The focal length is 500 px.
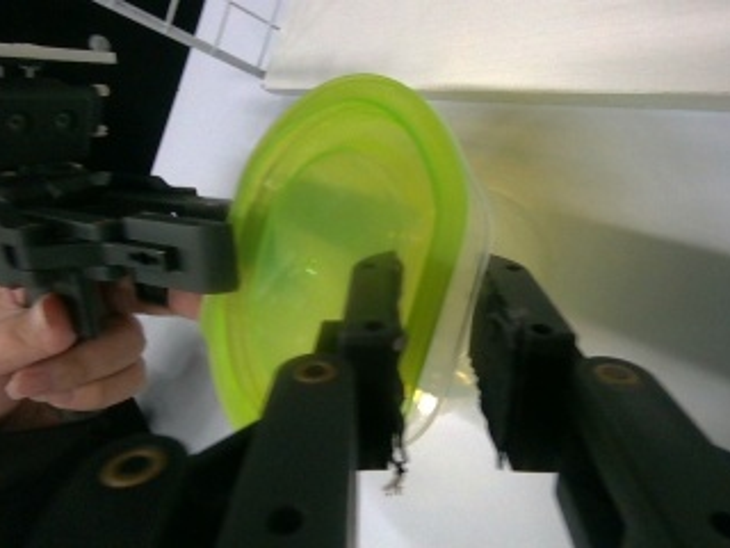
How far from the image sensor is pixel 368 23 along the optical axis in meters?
0.221

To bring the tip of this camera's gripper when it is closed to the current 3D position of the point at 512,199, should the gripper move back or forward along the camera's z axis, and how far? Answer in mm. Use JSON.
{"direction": "forward", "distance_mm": 48}

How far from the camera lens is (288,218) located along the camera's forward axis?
15.2 cm

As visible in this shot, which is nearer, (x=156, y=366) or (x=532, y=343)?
(x=532, y=343)

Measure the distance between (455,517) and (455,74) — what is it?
148 millimetres

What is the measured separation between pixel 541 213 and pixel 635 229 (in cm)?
2.9

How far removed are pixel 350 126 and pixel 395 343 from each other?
68 mm

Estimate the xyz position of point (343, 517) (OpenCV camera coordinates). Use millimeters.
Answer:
(-2, 23, 47)

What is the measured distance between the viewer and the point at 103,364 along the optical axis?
0.776ft

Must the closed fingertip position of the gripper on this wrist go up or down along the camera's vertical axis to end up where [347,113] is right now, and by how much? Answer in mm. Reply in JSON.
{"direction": "up", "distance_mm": 46}

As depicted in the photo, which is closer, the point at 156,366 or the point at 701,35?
the point at 701,35

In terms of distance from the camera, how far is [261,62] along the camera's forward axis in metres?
0.334

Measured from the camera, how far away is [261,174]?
16.0cm

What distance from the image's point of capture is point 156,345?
39.0cm

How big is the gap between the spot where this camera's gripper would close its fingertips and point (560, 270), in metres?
0.054

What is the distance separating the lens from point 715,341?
0.360ft

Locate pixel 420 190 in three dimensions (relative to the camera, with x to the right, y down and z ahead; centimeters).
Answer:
(1.1, -1.7, 9.9)

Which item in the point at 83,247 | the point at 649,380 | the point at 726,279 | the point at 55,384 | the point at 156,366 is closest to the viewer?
the point at 649,380

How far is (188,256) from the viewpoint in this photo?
0.531 ft

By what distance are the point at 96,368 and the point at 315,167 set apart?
6.45 inches

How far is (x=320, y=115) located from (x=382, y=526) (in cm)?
14.1

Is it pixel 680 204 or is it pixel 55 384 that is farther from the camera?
pixel 55 384

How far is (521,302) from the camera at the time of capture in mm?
85

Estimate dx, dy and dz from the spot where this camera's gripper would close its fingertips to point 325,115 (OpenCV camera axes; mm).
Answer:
(-24, -48, 18)

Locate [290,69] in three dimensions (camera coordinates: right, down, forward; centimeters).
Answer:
(-4.0, -11.1, 27.1)

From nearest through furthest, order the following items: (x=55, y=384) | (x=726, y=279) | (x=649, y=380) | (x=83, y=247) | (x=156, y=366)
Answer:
(x=649, y=380), (x=726, y=279), (x=83, y=247), (x=55, y=384), (x=156, y=366)

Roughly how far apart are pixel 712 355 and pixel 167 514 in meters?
0.116
